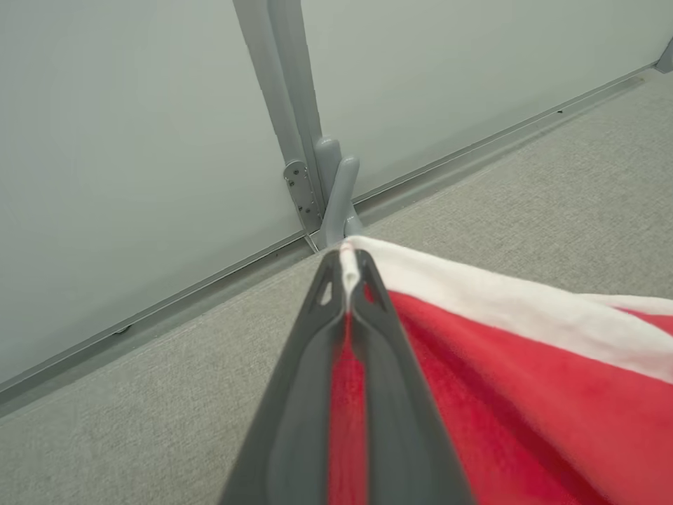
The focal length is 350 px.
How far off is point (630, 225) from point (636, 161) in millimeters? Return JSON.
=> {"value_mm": 75}
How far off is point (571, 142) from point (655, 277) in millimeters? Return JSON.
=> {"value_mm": 123}
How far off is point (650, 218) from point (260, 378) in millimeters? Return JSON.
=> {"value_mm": 272}
